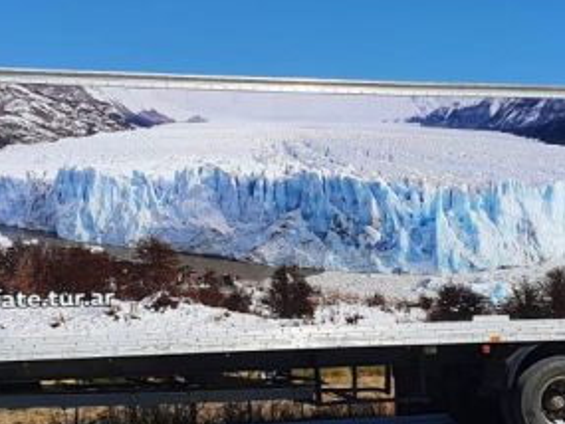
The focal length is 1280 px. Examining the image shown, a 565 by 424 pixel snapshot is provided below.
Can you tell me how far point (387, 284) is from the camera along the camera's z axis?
42.4ft

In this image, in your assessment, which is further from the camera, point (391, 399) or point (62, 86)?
point (391, 399)

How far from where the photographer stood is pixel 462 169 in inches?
525

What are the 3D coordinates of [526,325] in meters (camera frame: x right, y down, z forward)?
(2.54, 1.19, 13.55)

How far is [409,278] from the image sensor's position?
42.7ft

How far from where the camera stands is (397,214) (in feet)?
42.6

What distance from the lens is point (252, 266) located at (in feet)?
40.6

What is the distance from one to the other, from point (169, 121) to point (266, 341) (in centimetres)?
234

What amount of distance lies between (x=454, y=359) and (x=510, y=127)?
2.55m

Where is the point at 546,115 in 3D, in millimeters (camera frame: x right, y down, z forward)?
(2813, -1031, 13766)

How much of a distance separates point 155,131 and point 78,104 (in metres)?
0.81

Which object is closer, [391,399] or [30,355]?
[30,355]

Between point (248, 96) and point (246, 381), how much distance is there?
306 cm

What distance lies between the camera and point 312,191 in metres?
12.7

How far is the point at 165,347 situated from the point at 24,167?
215 cm

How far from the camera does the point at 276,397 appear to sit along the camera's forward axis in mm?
13678

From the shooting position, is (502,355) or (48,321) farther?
(502,355)

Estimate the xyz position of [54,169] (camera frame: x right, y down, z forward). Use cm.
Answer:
(-212, -39, 1177)

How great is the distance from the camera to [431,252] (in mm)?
13088

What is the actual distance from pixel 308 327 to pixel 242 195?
1454mm

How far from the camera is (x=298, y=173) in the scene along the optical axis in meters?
12.7
